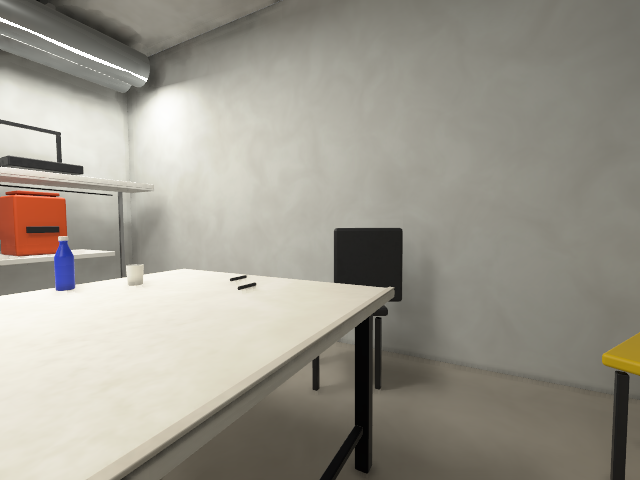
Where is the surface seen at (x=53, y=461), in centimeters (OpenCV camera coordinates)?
(-30.0, 24.9, 35.0)

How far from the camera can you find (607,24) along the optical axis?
175.7 cm

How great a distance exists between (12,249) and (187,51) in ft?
8.238

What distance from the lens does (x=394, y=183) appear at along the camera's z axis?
2369 mm

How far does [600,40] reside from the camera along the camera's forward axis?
1774 millimetres

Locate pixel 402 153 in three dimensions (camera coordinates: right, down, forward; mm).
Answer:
(618, -648, 2330)

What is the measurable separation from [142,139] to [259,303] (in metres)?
3.687

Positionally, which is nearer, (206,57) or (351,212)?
(351,212)

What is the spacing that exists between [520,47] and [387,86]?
85.2 cm

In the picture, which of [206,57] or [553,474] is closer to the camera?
[553,474]

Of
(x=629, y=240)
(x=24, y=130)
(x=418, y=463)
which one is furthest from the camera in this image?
(x=24, y=130)

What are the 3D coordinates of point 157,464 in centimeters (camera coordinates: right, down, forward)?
(-18.9, 26.1, 36.2)

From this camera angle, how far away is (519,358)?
6.674 ft

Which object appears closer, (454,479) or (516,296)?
(454,479)

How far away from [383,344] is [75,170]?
3.125 meters

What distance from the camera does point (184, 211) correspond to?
3.508m

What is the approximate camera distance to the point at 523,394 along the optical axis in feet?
6.002

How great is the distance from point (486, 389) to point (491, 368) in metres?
0.278

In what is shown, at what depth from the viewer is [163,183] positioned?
12.003 ft

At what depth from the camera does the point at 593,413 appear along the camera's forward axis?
1.644 metres

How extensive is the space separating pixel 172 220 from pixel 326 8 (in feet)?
8.715

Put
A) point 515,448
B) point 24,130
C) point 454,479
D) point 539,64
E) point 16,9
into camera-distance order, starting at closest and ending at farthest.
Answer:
point 454,479 → point 515,448 → point 539,64 → point 16,9 → point 24,130

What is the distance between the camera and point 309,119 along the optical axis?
2.693 metres
